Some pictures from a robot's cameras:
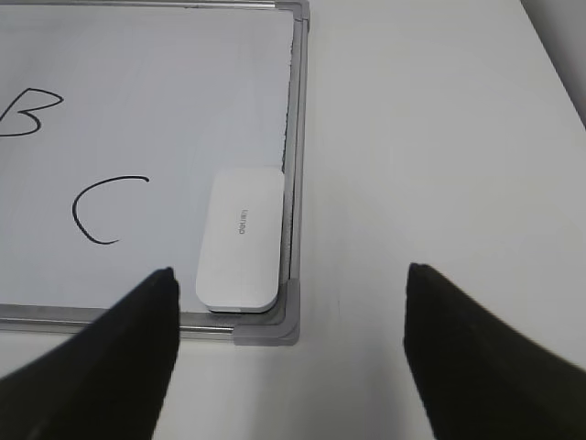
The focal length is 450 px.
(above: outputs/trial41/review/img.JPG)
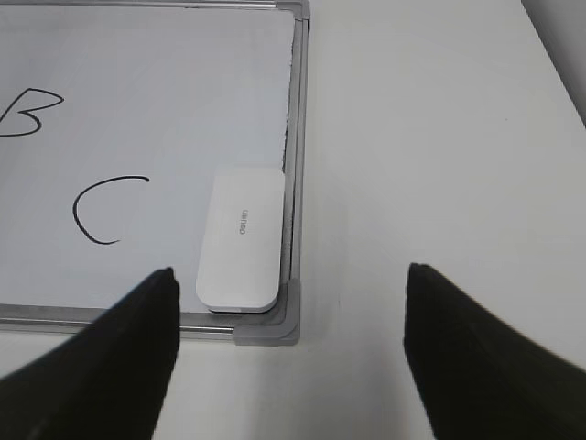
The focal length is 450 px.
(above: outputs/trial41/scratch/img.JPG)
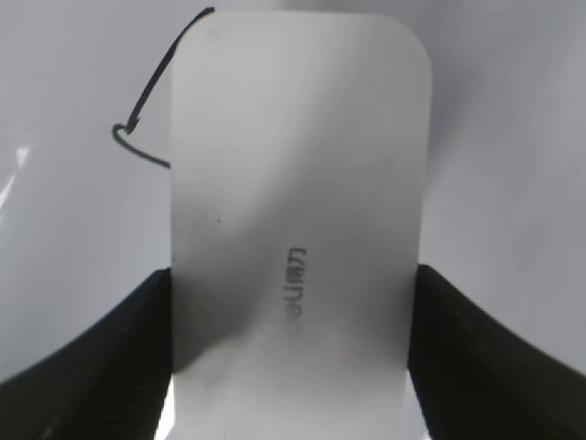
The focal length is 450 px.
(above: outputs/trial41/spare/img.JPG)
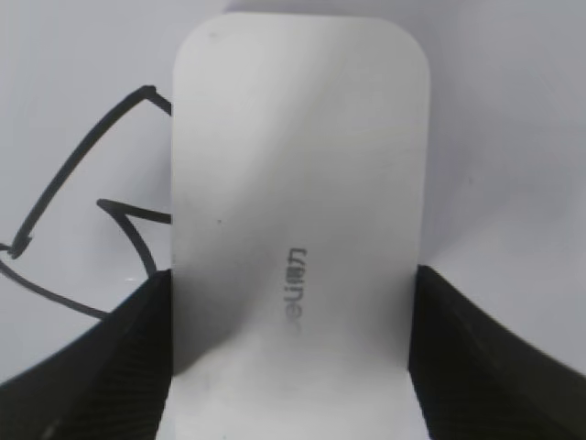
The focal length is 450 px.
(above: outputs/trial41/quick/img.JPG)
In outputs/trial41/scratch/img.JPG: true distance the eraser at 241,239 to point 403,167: 171 mm
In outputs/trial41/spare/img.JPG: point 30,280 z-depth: 242 mm
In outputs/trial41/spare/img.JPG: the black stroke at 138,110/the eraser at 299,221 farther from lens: The black stroke
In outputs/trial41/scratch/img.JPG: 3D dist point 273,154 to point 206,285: 149 mm
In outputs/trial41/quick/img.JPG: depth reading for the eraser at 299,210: 107 mm
